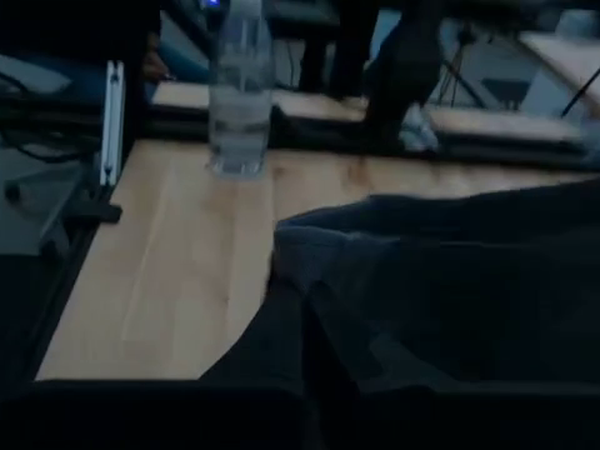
(1) Range to the spot at pixel (65, 186)?
Solution: 1652 mm
(2) Range to the spot at pixel (205, 208)?
Solution: 484 mm
(3) Range to the spot at pixel (90, 215)?
Solution: 433 mm
